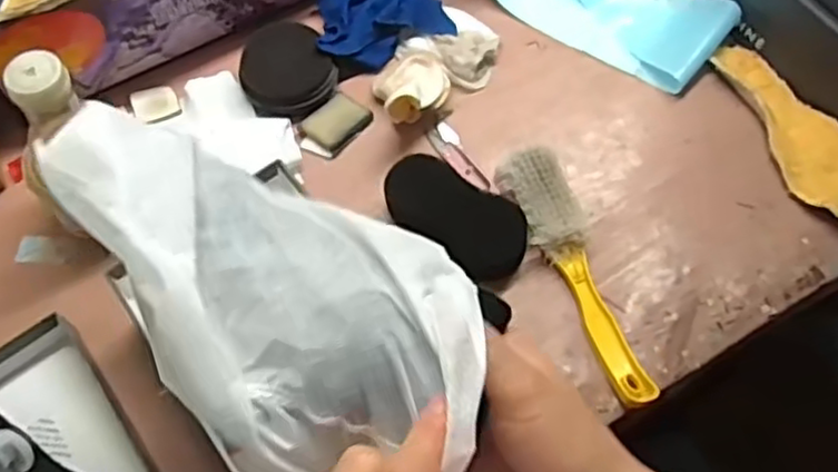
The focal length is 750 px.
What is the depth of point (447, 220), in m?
0.62
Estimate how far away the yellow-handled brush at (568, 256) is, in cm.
61.6
